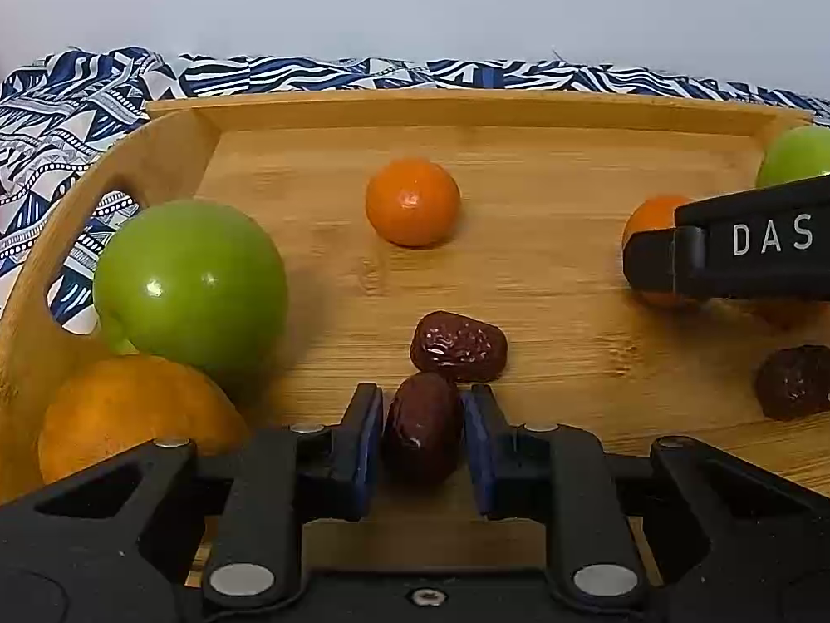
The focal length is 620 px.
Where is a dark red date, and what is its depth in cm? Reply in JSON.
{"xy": [469, 350], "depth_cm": 17.5}
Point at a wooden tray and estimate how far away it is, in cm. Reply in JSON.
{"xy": [552, 174], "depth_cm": 27.5}
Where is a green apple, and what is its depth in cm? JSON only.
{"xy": [188, 279], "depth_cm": 14.7}
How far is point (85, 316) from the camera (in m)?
0.21
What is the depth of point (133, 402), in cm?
11.3
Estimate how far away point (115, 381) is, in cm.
11.9
